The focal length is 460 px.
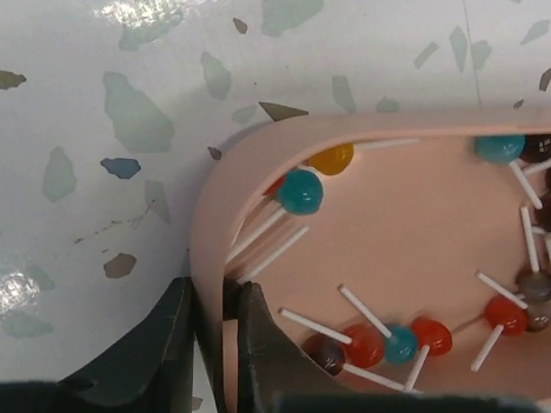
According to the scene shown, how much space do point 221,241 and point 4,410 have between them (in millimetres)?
78

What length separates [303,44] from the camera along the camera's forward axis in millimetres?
143

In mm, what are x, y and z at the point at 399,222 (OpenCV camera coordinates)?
(45, 6, 170)

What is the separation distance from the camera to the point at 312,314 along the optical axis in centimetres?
17.0

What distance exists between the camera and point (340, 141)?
10.8cm

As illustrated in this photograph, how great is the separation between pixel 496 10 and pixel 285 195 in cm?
10.2

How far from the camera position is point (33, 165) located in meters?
0.125

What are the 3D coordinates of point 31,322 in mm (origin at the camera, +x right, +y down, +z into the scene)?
(-76, 36, 137)

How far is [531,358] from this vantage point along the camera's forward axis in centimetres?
18.9

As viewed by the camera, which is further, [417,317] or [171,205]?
[417,317]

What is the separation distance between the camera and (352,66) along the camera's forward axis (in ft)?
0.497

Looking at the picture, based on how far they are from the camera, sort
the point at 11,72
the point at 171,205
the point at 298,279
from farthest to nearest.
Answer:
the point at 298,279 > the point at 171,205 > the point at 11,72

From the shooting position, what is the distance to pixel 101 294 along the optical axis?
142mm

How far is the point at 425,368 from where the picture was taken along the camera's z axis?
7.25 inches

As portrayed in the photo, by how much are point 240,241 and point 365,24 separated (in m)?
0.080

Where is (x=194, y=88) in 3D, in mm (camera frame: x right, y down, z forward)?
(-24, -35, 135)

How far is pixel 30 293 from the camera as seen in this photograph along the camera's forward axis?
0.134 meters

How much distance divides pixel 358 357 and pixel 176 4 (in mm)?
135

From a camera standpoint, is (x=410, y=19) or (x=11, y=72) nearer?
(x=11, y=72)

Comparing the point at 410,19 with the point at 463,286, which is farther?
the point at 463,286

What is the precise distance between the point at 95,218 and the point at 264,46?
0.073m

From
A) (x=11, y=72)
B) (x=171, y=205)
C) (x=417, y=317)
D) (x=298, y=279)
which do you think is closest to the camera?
(x=11, y=72)

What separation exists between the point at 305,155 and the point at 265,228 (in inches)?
2.01
